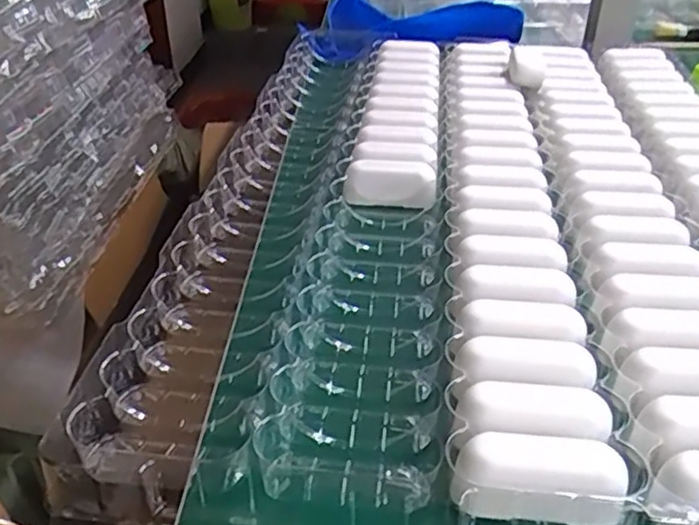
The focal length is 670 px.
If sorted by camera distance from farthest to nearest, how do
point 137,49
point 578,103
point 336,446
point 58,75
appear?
point 137,49
point 58,75
point 578,103
point 336,446

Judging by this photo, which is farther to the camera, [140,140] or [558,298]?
[140,140]

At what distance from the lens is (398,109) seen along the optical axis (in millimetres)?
538

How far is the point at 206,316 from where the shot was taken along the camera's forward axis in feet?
1.194

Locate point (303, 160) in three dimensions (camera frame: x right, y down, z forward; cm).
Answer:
(-3.6, -8.1, 53.3)

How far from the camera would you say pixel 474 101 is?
557 mm

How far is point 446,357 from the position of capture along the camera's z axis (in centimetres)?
31.0

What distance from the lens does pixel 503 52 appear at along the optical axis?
0.661 m

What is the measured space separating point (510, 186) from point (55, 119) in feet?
2.173

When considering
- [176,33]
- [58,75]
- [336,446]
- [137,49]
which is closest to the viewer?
[336,446]

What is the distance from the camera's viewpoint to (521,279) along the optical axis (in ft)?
1.152

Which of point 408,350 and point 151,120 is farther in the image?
point 151,120

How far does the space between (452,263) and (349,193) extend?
116 mm

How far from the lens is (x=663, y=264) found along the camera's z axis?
360 mm

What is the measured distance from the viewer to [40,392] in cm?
96.9

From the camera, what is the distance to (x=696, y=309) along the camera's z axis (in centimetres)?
32.9

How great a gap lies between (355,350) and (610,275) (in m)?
0.141

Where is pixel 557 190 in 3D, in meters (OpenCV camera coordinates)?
(0.137, -0.048, 0.444)

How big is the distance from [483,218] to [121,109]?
87.0 cm

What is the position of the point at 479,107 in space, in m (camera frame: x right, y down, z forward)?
(0.109, -0.130, 0.564)

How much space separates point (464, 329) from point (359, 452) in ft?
0.258

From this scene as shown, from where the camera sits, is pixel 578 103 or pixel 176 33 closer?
pixel 578 103

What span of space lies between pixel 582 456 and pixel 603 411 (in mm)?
28
